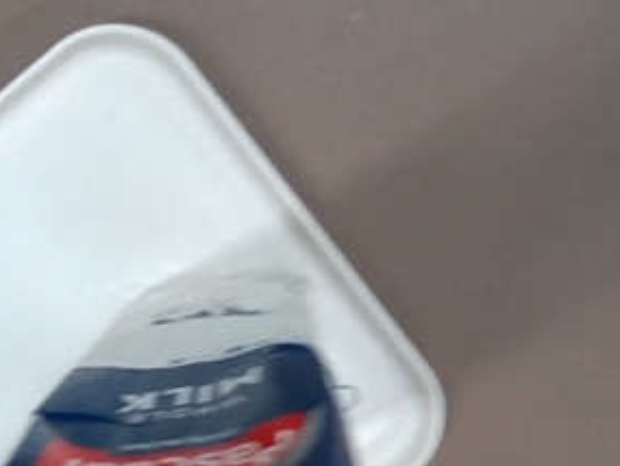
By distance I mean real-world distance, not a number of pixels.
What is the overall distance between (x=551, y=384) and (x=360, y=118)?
0.447 ft

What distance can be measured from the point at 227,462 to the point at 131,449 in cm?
2.3

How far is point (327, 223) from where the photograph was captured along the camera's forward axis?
0.33 meters

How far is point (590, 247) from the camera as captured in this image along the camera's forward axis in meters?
0.34

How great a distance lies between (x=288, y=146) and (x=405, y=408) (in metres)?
0.12

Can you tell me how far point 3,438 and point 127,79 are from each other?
14.8 cm

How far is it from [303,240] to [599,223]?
120 millimetres

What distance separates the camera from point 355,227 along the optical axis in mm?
334

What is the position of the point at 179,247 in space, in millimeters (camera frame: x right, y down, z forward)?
(-50, 6, 321)

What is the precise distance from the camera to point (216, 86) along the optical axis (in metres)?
0.32

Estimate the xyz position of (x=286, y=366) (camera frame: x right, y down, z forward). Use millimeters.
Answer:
(-6, 34, 213)

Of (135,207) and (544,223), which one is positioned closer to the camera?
(135,207)

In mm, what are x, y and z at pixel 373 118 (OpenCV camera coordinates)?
(24, -43, 329)

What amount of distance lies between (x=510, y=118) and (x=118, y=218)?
15.6 cm

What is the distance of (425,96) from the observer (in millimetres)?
330

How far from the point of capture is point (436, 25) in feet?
1.07

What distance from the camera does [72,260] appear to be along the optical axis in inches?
12.49

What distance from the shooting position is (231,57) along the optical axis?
321 millimetres

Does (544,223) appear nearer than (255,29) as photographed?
No

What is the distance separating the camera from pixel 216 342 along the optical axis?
0.790 feet

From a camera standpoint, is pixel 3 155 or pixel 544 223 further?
pixel 544 223
